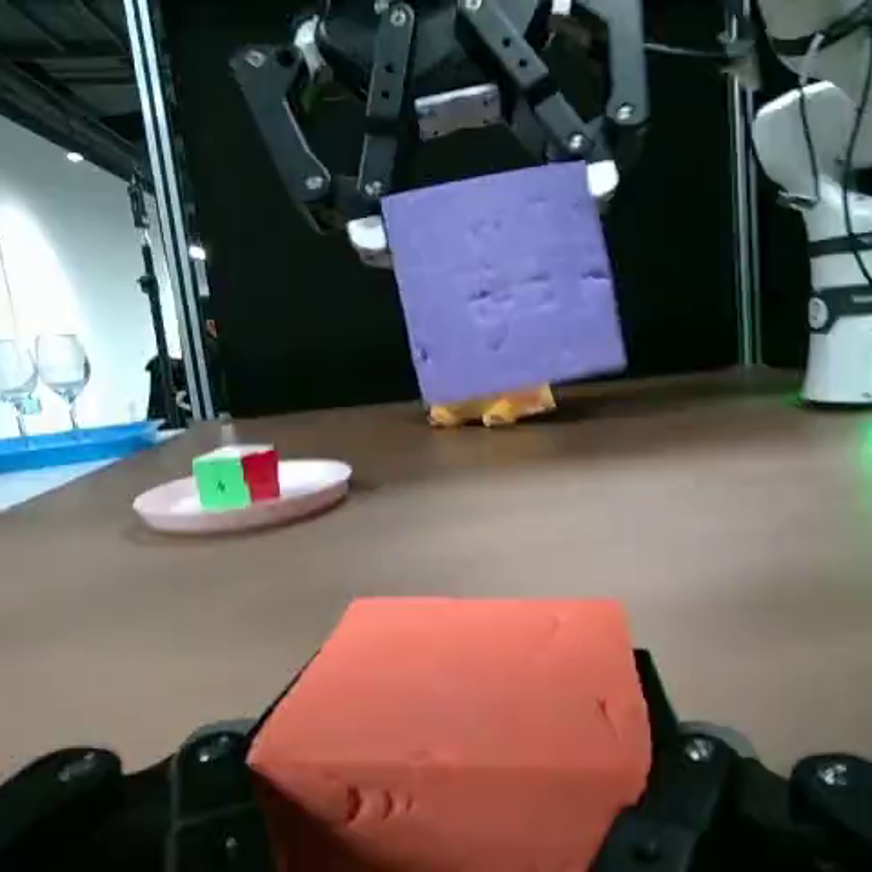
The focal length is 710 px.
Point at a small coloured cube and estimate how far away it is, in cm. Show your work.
Location: (235, 476)
Edges: (196, 483), (277, 470)
Apparent span = √((277 - 196)² + (483 - 470)²) = 82 px
Real span ≈ 6.5 cm
Distance from the camera = focal length × real span / apparent span = 710 × 6.5 / 82 = 56.3 cm
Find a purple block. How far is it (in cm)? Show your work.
Location: (502, 258)
Edges: (403, 302), (608, 261)
Apparent span = √((608 - 403)² + (302 - 261)²) = 209 px
Real span ≈ 8.3 cm
Distance from the camera = focal length × real span / apparent span = 710 × 8.3 / 209 = 28.2 cm
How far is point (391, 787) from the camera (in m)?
0.10
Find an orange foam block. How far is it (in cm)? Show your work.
Location: (456, 734)
Edges: (258, 734), (649, 734)
Apparent span = 649 - 258 = 391 px
Real span ≈ 6.0 cm
Distance from the camera = focal length × real span / apparent span = 710 × 6.0 / 391 = 10.9 cm
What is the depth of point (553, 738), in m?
0.10
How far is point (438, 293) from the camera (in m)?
0.28
